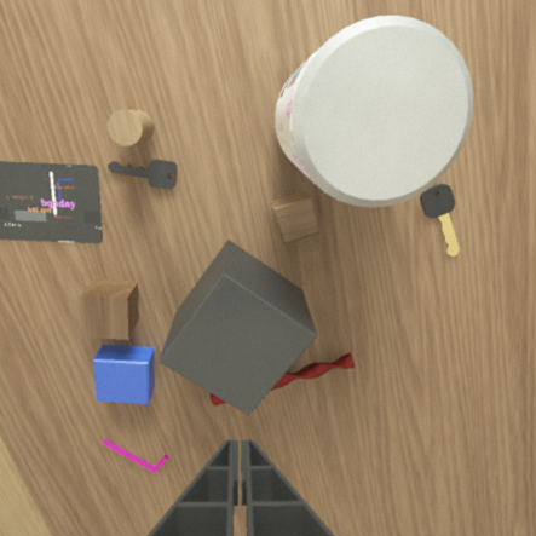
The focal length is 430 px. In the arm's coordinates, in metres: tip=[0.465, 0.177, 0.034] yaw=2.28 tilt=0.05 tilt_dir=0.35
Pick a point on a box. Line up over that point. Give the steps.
Box: pixel (238, 329)
Spot straight below the gripper: (241, 342)
Gap right in the image ≈ -0.001 m
Gap up in the image ≈ 0.008 m
Image right, in the arm's axes = (cos(yaw), sin(yaw)) = (cos(2.28), sin(2.28)) = (-0.651, 0.759)
Image up, in the arm's axes = (-sin(yaw), cos(yaw)) = (-0.759, -0.651)
Move = gap right × image right + gap up × image up = -0.001 × (-0.651, 0.759) + 0.008 × (-0.759, -0.651) = (-0.005, -0.006) m
New position = tip + move = (0.465, 0.177) + (-0.005, -0.006) = (0.460, 0.171) m
Distance to move = √((-0.005)² + (-0.006)²) = 0.008 m
Lined up before moving (within 0.02 m)? 0.008 < 0.02, so yes
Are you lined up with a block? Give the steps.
Block: pixel (110, 309)
Spot straight below the gripper: (241, 342)
Gap right in the image ≈ -0.087 m
Gap up in the image ≈ 0.003 m
Image right, in the arm's axes = (cos(yaw), sin(yaw)) = (cos(2.28), sin(2.28)) = (-0.651, 0.759)
Image up, in the arm's axes = (-sin(yaw), cos(yaw)) = (-0.759, -0.651)
Move = gap right × image right + gap up × image up = -0.087 × (-0.651, 0.759) + 0.003 × (-0.759, -0.651) = (0.054, -0.068) m
New position = tip + move = (0.465, 0.177) + (0.054, -0.068) = (0.519, 0.109) m
Distance to move = √(0.054² + (-0.068)²) = 0.087 m
Lined up (within 0.02 m)? 0.087 ≥ 0.02, so no
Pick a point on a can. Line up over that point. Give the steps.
Can: pixel (378, 111)
Spot straight below the gripper: (241, 342)
Gap right in the image ≈ 0.056 m
Gap up in the image ≈ 0.124 m
Image right, in the arm's axes = (cos(yaw), sin(yaw)) = (cos(2.28), sin(2.28)) = (-0.651, 0.759)
Image up, in the arm's axes = (-sin(yaw), cos(yaw)) = (-0.759, -0.651)
Move = gap right × image right + gap up × image up = 0.056 × (-0.651, 0.759) + 0.124 × (-0.759, -0.651) = (-0.131, -0.038) m
New position = tip + move = (0.465, 0.177) + (-0.131, -0.038) = (0.334, 0.139) m
Distance to move = √((-0.131)² + (-0.038)²) = 0.136 m
Lined up before moving (within 0.02 m)? 0.136 ≥ 0.02, so no
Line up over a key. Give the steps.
Key: pixel (153, 173)
Spot straight below the gripper: (241, 342)
Gap right in the image ≈ -0.058 m
Gap up in the image ≈ 0.088 m
Image right, in the arm's axes = (cos(yaw), sin(yaw)) = (cos(2.28), sin(2.28)) = (-0.651, 0.759)
Image up, in the arm's axes = (-sin(yaw), cos(yaw)) = (-0.759, -0.651)
Move = gap right × image right + gap up × image up = -0.058 × (-0.651, 0.759) + 0.088 × (-0.759, -0.651) = (-0.029, -0.101) m
New position = tip + move = (0.465, 0.177) + (-0.029, -0.101) = (0.436, 0.076) m
Distance to move = √((-0.029)² + (-0.101)²) = 0.105 m
Lined up before moving (within 0.02 m)? 0.105 ≥ 0.02, so no
